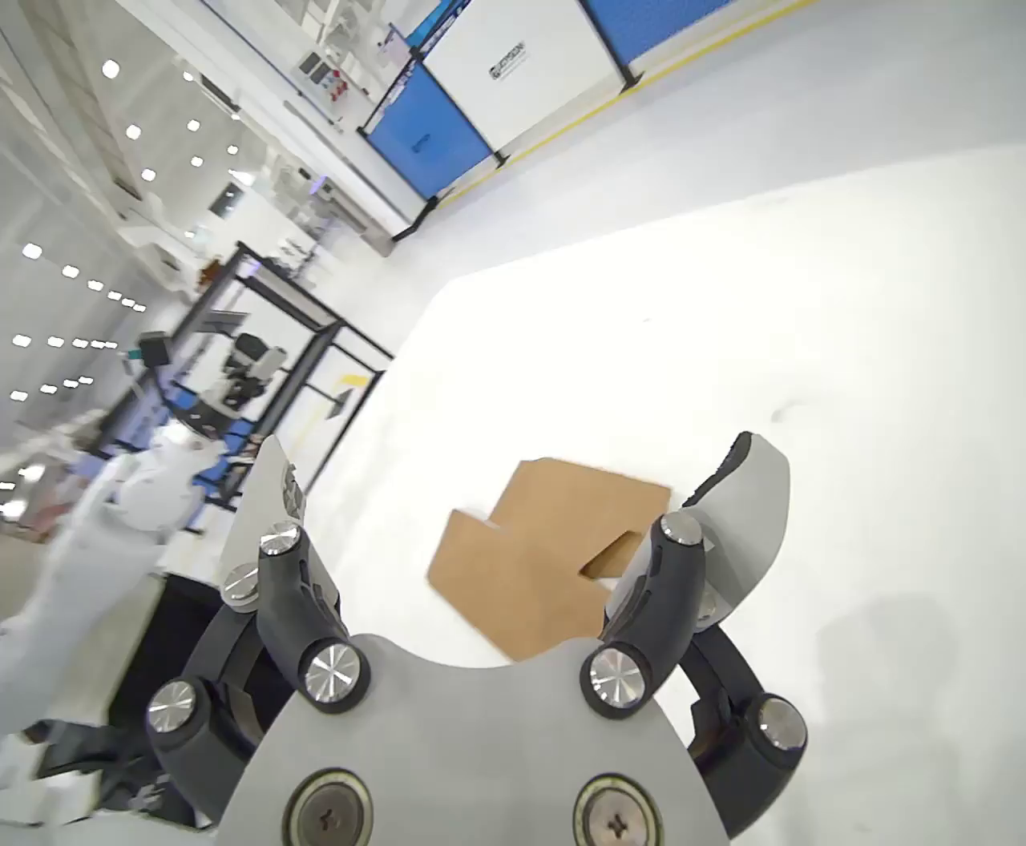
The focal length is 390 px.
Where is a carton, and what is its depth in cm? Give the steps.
Location: (537, 562)
Opposite edges: (487, 640), (584, 465)
Size in the image = sqrt((584 - 487)^2 + (640 - 465)^2) = 200 px
True size: about 16.2 cm
Depth = focal length * true size / size in the image = 390 * 16.2 / 200 = 31.6 cm
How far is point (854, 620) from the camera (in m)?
0.163
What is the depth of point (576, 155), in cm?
249.2
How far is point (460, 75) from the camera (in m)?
2.798
